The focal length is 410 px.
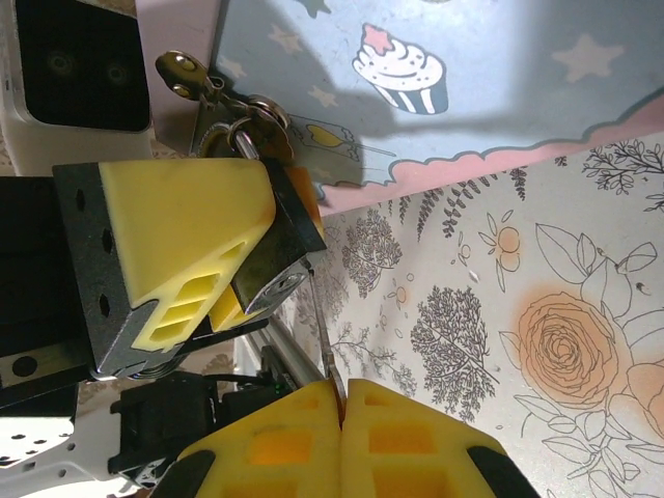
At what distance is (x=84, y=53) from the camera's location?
13.9 centimetres

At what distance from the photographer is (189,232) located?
89mm

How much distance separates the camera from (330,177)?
11.2cm

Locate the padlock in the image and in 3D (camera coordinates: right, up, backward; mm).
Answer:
(288, 249), at (-11, 0, -93)

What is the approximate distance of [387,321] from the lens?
0.791 ft

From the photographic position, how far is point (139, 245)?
89 millimetres

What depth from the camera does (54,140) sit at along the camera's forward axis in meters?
0.140

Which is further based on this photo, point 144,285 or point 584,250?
point 584,250

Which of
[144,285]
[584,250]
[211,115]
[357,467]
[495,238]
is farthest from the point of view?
[495,238]

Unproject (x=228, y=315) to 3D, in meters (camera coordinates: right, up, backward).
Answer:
(-0.033, -0.021, -0.126)

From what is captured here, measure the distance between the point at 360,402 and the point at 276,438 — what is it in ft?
0.059

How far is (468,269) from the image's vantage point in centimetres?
17.8

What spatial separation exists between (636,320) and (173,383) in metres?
0.344

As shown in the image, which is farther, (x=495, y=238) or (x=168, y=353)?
(x=495, y=238)

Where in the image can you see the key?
(321, 332)

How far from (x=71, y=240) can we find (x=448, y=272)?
150 millimetres

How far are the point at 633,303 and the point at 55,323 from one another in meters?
0.177

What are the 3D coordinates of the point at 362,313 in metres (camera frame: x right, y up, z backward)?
(0.018, -0.043, -0.270)

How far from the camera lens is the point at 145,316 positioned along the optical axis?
0.315 ft
